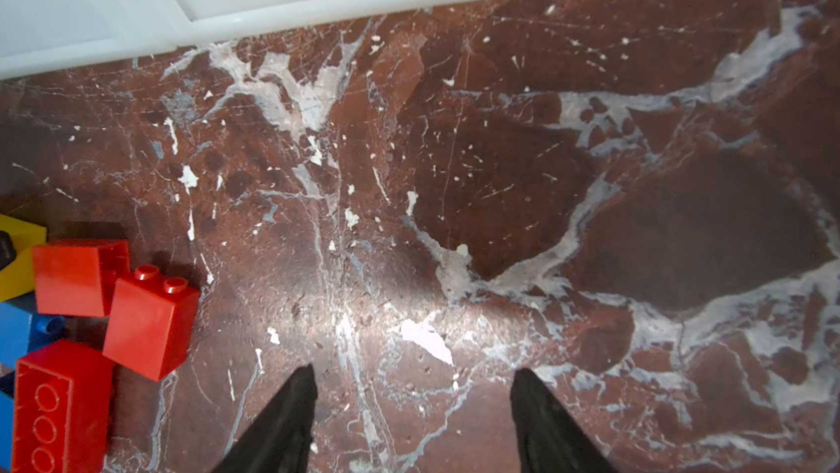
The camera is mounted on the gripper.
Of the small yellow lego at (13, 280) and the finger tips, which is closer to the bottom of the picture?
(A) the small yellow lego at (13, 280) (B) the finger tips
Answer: B
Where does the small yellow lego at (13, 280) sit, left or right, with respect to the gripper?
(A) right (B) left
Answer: B
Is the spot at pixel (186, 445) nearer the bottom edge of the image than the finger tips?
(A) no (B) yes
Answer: B
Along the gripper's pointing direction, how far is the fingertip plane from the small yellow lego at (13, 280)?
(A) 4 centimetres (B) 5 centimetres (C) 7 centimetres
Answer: C
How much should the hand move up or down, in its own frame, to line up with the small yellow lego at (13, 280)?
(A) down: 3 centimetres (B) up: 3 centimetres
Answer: A
